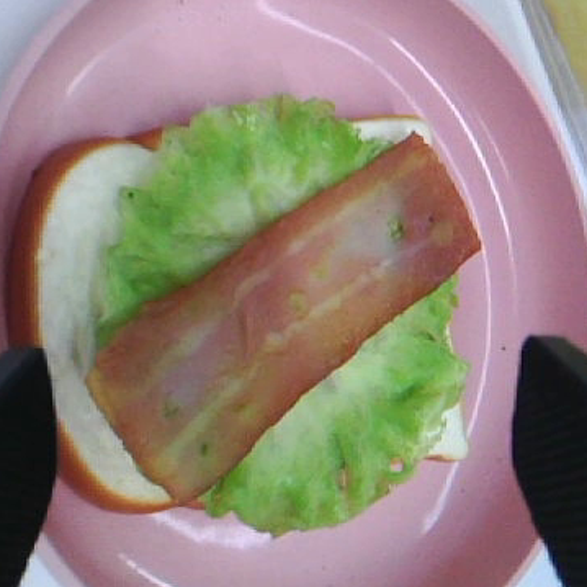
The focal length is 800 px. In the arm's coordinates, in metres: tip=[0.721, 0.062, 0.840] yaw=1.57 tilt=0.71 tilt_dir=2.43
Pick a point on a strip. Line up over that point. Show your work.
Strip: at (215, 360)
Spot straight below the gripper: (103, 365)
Gap right in the picture ≈ 0.027 m
Gap up in the picture ≈ 0.001 m
Picture right, in the arm's axes = (cos(yaw), sin(yaw)) = (cos(1.57), sin(1.57)) = (0.001, 1.000)
Picture up, in the arm's axes = (-sin(yaw), cos(yaw)) = (-1.000, 0.001)
Move = gap right * picture right + gap up * picture up = 0.027 * (0.001, 1.000) + 0.001 * (-1.000, 0.001) = (-0.001, 0.027) m
Target = tip + move = (0.721, 0.062) + (-0.001, 0.027) = (0.720, 0.089) m
Length of the move = sqrt((-0.001)^2 + 0.027^2) = 0.027 m
Lined up to begin with (within 0.02 m)? 0.027 >= 0.02, so no
